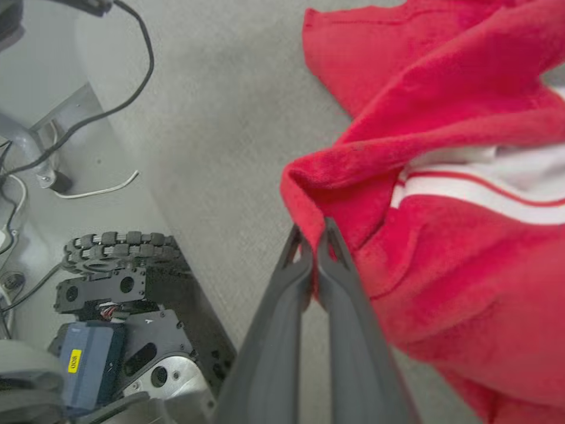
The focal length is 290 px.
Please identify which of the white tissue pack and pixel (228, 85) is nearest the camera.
I can't tell, because I don't see any white tissue pack.

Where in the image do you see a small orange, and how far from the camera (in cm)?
I don't see any small orange in this image.

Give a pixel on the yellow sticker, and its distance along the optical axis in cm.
(74, 360), 41 cm

